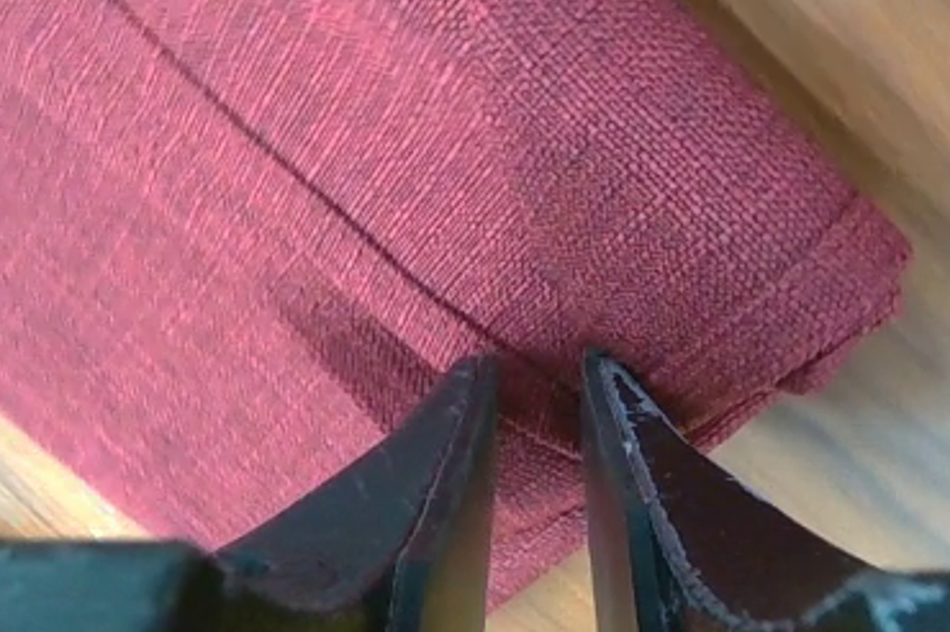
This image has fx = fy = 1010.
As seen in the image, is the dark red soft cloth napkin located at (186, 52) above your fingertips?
Yes
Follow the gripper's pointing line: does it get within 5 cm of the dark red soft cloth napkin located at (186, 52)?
No
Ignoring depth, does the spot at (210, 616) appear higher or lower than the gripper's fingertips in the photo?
Lower
